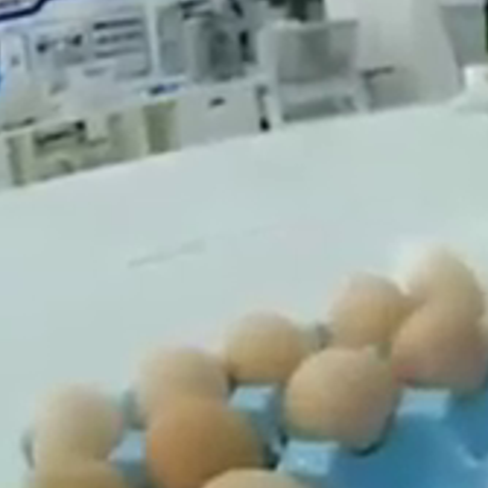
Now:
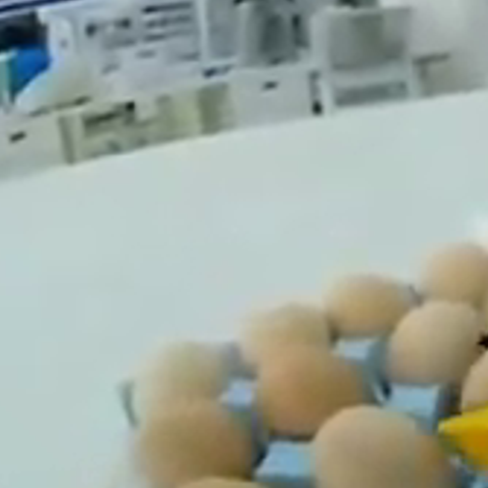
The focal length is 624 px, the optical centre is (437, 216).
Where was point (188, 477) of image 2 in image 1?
out of view
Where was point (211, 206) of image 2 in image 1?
[143, 232]
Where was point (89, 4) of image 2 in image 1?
[39, 21]
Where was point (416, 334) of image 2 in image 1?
[315, 382]
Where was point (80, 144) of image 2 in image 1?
[30, 165]
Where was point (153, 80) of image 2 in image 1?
[102, 98]
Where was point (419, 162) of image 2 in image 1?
[355, 181]
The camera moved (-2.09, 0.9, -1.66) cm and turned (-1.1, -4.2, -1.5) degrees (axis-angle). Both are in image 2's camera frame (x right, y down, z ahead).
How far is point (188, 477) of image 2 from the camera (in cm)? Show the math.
Match in image 1: out of view, so can't triangulate
Depth by eye ~ 17.1 cm
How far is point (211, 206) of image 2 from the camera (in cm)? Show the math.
Match in image 1: (143, 232)
Lens distortion: too large to triangulate
Depth by eye ~ 64.6 cm
